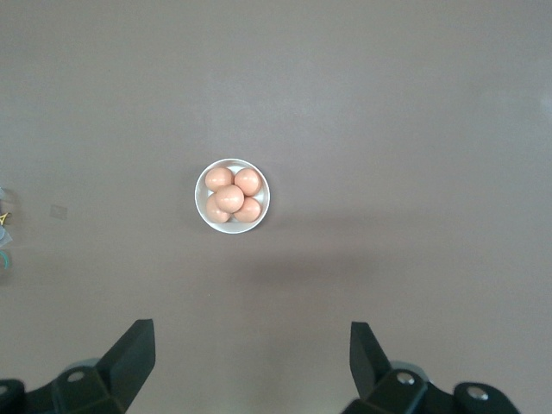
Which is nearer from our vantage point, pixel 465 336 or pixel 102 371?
pixel 102 371

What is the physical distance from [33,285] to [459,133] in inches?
31.25

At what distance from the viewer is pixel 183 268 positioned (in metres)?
0.592

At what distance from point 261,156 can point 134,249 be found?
28.0cm

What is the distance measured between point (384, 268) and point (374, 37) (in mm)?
382

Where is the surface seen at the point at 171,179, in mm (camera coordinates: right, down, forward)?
(-183, -49, 570)

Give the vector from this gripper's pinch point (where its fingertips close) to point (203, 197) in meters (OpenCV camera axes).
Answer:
(-0.111, -0.077, 0.377)

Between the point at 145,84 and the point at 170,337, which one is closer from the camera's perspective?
the point at 145,84

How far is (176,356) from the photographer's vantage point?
617mm

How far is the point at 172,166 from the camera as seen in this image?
567mm

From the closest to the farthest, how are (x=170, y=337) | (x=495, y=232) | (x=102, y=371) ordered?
(x=102, y=371), (x=495, y=232), (x=170, y=337)

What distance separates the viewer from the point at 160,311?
605mm

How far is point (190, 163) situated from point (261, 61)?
0.204 meters

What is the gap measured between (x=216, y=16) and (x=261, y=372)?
62.0 cm

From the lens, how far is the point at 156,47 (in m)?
0.539

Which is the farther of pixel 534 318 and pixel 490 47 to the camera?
pixel 534 318

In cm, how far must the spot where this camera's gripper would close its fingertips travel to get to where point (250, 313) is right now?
45.7

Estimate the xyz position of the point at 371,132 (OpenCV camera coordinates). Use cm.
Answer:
(15.3, -12.5, 54.9)

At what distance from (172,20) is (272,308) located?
0.512 metres

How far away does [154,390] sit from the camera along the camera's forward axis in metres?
0.628

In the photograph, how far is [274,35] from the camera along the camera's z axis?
0.531 m

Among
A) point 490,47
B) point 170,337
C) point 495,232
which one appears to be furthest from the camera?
point 170,337

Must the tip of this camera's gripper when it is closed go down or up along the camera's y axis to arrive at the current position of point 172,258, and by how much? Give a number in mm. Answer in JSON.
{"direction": "down", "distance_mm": 29}

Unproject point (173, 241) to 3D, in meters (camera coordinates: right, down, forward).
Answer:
(-0.183, 0.059, 0.586)

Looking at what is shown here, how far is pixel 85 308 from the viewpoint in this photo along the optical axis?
60.9 cm

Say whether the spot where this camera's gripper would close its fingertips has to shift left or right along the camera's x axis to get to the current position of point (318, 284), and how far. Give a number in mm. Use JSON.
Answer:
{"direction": "right", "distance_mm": 82}

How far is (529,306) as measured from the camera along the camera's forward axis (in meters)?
0.583
